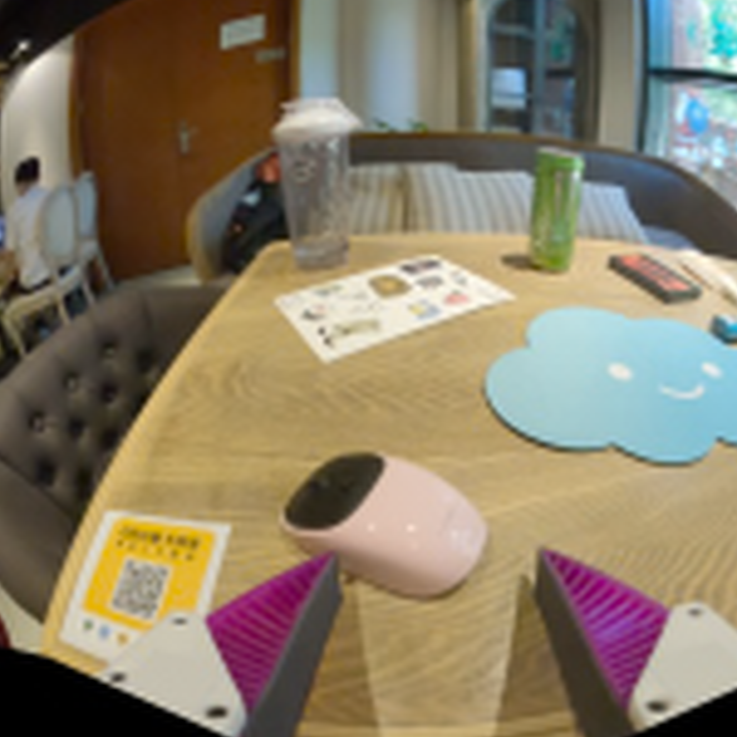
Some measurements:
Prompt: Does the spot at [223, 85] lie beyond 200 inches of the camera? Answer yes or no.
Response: no

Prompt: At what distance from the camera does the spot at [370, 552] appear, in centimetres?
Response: That's 18.2 centimetres.

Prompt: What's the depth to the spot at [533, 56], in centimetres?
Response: Looks like 199.7 centimetres.

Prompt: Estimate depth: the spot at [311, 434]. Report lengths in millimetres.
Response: Depth: 286 millimetres.

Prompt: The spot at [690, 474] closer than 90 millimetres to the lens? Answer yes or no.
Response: no

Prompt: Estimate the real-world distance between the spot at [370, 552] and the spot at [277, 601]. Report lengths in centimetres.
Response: roughly 7.6 centimetres

